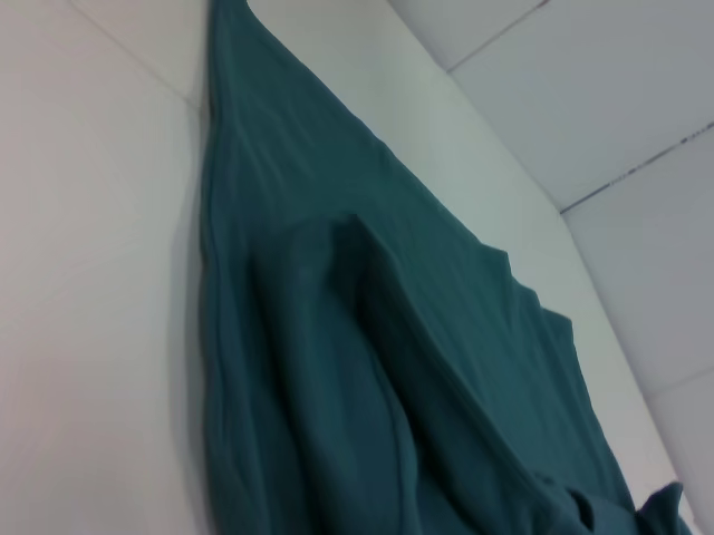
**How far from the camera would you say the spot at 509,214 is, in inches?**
33.6 inches from the camera.

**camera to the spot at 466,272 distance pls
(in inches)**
It's 22.8 inches away.

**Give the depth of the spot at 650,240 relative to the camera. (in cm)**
108.0 centimetres, roughly.

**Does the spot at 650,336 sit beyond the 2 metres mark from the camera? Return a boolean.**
False

